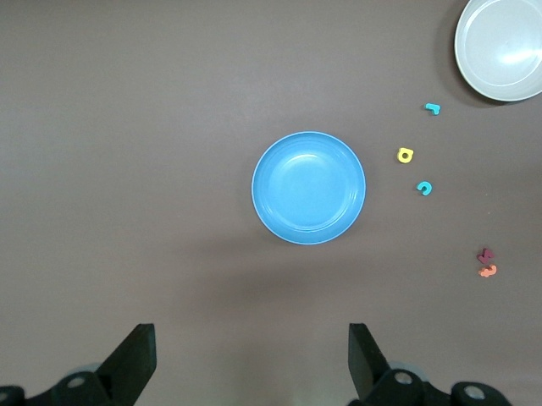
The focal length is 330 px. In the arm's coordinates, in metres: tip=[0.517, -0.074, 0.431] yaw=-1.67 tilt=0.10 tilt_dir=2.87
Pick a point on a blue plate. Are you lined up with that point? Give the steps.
Blue plate: at (309, 178)
Going straight down, the gripper lands at: (271, 197)
Error right in the picture ≈ 0.067 m
Error up in the picture ≈ 0.032 m
Picture right, in the arm's axes = (cos(yaw), sin(yaw)) = (cos(-1.67), sin(-1.67)) = (-0.099, -0.995)
Picture up, in the arm's axes = (-sin(yaw), cos(yaw)) = (0.995, -0.099)
Move = error right × picture right + error up × picture up = 0.067 × (-0.099, -0.995) + 0.032 × (0.995, -0.099) = (0.025, -0.070) m
Goal = tip + move = (0.517, -0.074) + (0.025, -0.070) = (0.542, -0.144) m
Length of the move = √(0.025² + (-0.070)²) = 0.074 m
Lined up (within 0.02 m)? 0.074 ≥ 0.02, so no
